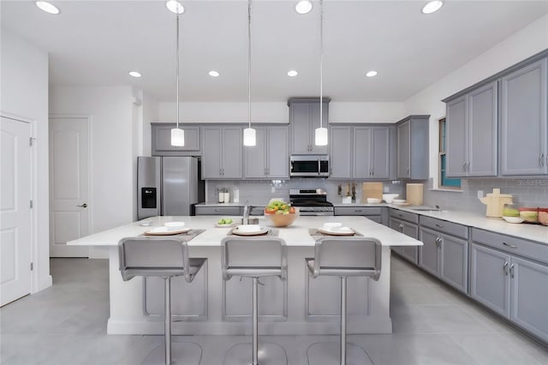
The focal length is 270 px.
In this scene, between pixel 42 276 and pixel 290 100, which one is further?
pixel 290 100

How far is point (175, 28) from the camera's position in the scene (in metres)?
2.75

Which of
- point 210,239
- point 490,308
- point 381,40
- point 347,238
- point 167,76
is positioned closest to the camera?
point 347,238

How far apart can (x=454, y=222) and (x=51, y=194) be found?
232 inches

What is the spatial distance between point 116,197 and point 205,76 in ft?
8.10

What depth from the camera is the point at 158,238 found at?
1.62 meters

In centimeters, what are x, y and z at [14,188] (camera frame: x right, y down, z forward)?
(-284, 6, 291)

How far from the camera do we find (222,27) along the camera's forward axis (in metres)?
2.73

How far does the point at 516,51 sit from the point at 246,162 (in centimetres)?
390

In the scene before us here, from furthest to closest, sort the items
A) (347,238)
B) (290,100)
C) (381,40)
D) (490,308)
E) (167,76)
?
(290,100), (167,76), (381,40), (490,308), (347,238)

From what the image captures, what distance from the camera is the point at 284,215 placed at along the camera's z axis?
2.32 metres

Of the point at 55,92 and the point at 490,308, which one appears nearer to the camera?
the point at 490,308

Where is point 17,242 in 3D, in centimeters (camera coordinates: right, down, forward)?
(-282, 66, 292)

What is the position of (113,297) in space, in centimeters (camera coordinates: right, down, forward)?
(-137, 98, 227)

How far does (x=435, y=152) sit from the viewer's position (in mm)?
4328

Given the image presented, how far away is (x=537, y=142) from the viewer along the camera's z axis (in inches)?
91.4

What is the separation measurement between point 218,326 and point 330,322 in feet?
3.11

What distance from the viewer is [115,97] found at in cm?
440

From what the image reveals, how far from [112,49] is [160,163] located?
72.4 inches

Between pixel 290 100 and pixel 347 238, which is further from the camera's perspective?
pixel 290 100

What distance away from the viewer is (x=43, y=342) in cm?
217

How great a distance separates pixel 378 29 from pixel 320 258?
96.6 inches

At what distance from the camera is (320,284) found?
88.0 inches
